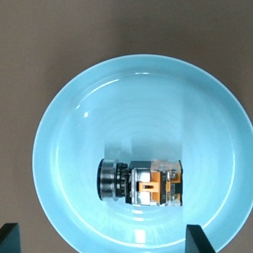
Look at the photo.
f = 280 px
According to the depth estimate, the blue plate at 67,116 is 24 cm from the camera.
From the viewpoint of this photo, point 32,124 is 25 cm away.
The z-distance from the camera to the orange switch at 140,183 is 21 cm.
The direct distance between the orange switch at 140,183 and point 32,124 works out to 11 cm.
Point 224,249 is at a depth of 25 cm.
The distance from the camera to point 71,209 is 25 cm.
